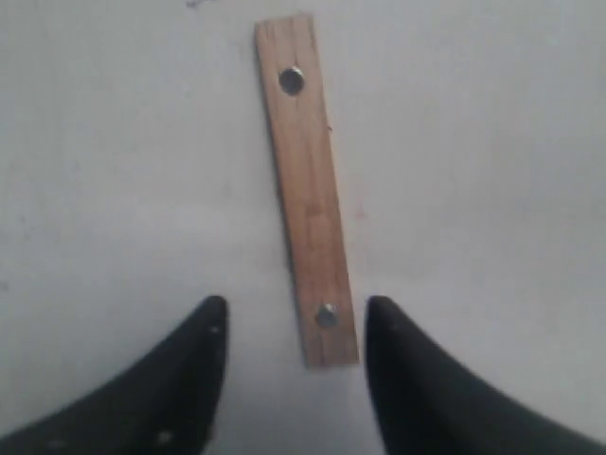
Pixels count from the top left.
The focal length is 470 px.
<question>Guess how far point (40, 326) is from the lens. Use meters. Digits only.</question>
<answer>0.164</answer>
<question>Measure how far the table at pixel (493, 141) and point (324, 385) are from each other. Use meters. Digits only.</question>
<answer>0.100</answer>
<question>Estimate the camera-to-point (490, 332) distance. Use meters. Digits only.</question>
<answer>0.160</answer>
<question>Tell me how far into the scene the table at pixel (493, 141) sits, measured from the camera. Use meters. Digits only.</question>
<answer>0.148</answer>
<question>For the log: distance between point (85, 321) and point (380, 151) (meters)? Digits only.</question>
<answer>0.116</answer>
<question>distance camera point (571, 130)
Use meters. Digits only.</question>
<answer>0.146</answer>
